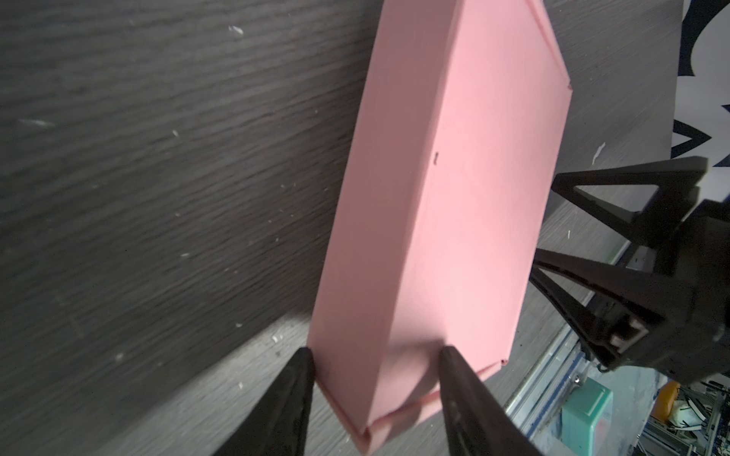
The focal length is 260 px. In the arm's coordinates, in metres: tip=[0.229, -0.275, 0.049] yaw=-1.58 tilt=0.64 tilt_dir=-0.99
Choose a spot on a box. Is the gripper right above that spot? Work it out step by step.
Box: at (434, 198)
Spot straight below the gripper: (372, 365)
Offset right in the image ≈ 0.015 m
Offset up in the image ≈ 0.058 m
Image right, in the arm's axes = (cos(yaw), sin(yaw)) = (cos(-1.58), sin(-1.58)) = (-0.009, -1.000)
Image up, in the arm's axes = (-sin(yaw), cos(yaw)) = (1.000, -0.009)
Move = offset right × image right + offset up × image up = 0.015 × (-0.009, -1.000) + 0.058 × (1.000, -0.009) = (0.058, -0.016) m
Target = tip + move = (0.229, -0.275) + (0.058, -0.016) = (0.287, -0.291) m
Length of the move = √(0.058² + (-0.016)²) = 0.060 m
Lined up (within 0.02 m)? 0.060 ≥ 0.02, so no
